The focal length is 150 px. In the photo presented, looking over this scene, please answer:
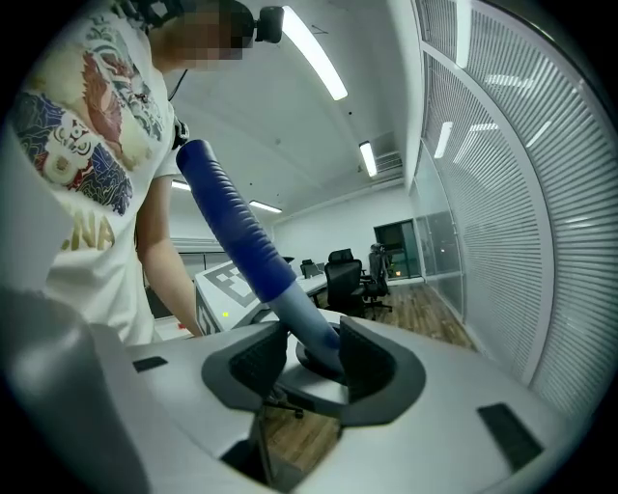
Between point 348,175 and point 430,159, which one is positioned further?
point 348,175

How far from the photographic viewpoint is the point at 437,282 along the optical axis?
88.76 inches

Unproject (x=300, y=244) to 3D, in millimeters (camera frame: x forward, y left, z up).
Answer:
(5267, 388, 114)

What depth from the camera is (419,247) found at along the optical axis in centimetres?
357.5

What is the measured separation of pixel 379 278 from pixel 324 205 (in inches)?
123.35

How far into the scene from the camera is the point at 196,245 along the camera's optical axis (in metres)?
3.62

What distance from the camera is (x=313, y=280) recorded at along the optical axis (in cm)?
242.2

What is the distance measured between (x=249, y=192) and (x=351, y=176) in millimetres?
3138

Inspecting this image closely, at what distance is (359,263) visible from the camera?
5.791 ft

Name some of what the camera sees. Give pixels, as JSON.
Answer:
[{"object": "handle", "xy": [304, 324]}]

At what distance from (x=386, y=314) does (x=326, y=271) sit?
1333 mm

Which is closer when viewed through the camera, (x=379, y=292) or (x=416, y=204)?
(x=379, y=292)

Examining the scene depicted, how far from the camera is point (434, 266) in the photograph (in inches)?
95.41

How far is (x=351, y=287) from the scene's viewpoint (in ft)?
5.73

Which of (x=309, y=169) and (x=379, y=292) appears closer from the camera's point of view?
(x=379, y=292)

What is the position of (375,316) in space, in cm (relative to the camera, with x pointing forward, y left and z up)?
(215.6, -104.2, -113.6)

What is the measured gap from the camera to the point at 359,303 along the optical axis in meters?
1.58

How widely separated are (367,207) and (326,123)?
2.64 metres
